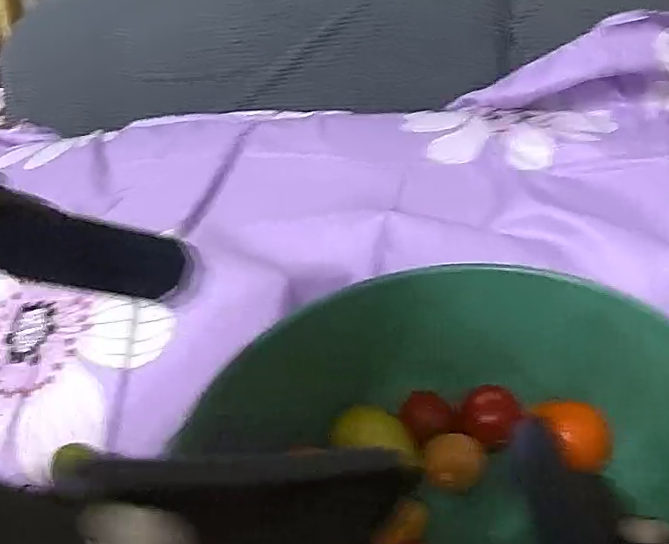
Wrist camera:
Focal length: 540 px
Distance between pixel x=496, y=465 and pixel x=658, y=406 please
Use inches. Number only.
3
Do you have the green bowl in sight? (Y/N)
Y
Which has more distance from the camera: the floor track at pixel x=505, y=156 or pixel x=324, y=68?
not visible
